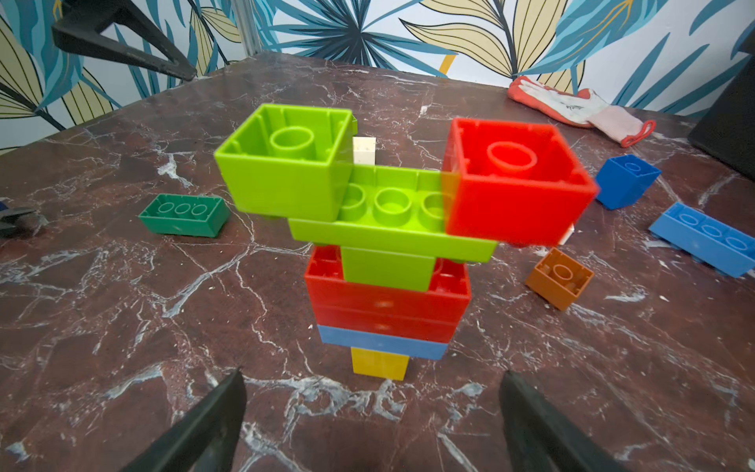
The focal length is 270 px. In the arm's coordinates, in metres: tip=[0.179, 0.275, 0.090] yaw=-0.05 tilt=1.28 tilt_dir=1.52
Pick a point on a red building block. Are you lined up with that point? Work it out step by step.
Red building block: pixel (388, 301)
Spot straight below the gripper: (372, 439)
Gap right in the image ~ 0.006 m
Gap up in the image ~ 0.025 m
Image right, in the arm's axes = (cos(yaw), sin(yaw)) = (cos(-0.05), sin(-0.05)) = (0.999, -0.050)
Image up, in the arm's axes = (-sin(yaw), cos(yaw)) = (0.050, 0.999)
Move = gap right * image right + gap up * image up = 0.006 * (0.999, -0.050) + 0.025 * (0.050, 0.999) = (0.007, 0.025) m
New position = tip + move = (0.179, 0.275) + (0.007, 0.025) = (0.186, 0.300) m
Distance to move = sqrt(0.007**2 + 0.025**2) = 0.026 m
Lined up (within 0.02 m)? 0.026 >= 0.02, so no
